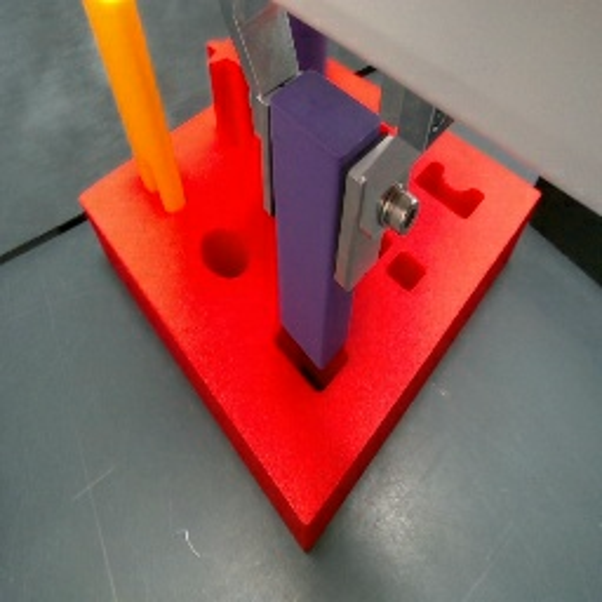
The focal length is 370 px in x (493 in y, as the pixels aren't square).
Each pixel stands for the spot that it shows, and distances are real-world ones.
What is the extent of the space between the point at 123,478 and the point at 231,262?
4.78 inches

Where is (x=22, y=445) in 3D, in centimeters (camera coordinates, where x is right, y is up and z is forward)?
(-17.0, -6.7, 22.8)

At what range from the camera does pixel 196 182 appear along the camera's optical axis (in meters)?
0.263

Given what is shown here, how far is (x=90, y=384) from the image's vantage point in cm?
24.7

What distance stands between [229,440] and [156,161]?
0.136 m

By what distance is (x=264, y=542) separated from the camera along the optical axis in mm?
201

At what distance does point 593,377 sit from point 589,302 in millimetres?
51

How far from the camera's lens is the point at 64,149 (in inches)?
12.06

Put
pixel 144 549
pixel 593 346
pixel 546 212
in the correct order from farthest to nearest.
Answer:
pixel 546 212 → pixel 593 346 → pixel 144 549

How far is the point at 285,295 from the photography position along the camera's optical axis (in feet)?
0.584

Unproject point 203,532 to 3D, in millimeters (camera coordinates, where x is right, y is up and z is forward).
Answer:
(-50, -95, 203)

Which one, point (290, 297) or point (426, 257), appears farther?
point (426, 257)

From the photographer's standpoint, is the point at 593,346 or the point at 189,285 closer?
the point at 189,285

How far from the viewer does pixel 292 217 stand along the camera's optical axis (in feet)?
0.467

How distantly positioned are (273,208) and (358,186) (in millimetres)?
54

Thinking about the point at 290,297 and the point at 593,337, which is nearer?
the point at 290,297

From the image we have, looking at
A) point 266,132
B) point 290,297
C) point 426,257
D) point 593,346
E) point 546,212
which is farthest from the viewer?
point 546,212

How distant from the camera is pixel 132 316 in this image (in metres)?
0.272

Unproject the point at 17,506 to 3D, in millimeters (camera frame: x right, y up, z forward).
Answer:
(-160, -88, 211)

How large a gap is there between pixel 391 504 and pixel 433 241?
0.122 meters

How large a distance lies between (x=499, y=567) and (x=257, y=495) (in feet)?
0.435

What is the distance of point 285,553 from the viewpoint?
0.649ft

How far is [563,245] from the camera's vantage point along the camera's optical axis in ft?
0.951
